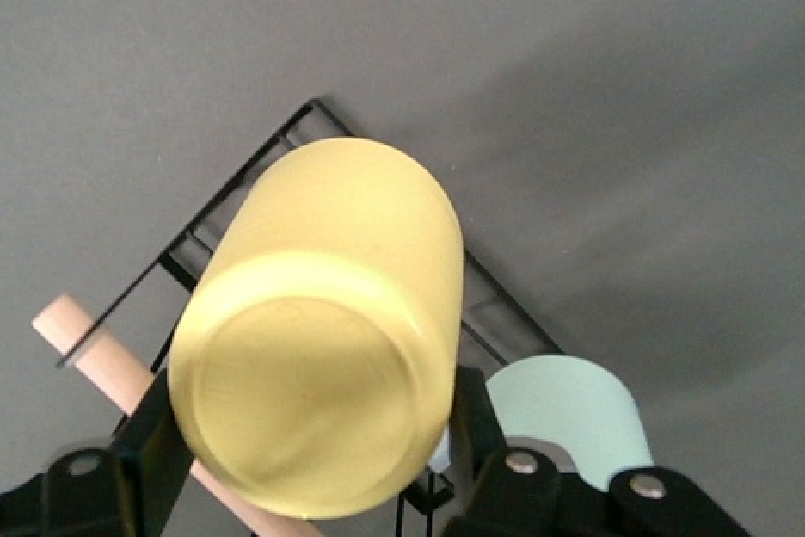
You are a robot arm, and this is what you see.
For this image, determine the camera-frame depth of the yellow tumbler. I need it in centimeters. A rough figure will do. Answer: That's 12 cm.
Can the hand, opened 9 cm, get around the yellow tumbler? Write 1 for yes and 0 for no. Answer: 1
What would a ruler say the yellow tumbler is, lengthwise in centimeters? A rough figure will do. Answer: around 9 cm
